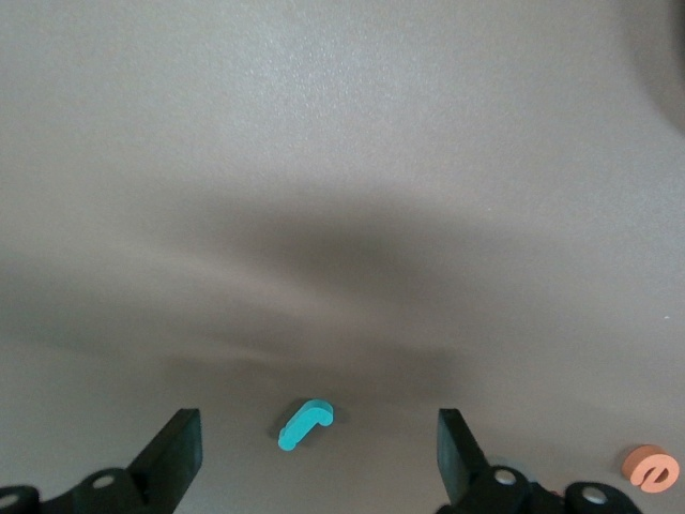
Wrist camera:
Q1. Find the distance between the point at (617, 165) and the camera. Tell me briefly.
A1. About 7.4 in from the camera.

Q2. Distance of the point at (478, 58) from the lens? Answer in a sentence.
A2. It's 7.0 in away.

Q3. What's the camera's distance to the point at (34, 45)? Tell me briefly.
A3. About 6.8 in from the camera.

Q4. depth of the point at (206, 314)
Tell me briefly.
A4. About 8.0 in.

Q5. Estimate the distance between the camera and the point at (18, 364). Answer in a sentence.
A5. It's roughly 8.2 in from the lens.

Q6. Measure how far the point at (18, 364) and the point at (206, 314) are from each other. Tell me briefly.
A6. Straight line: 4.0 in.

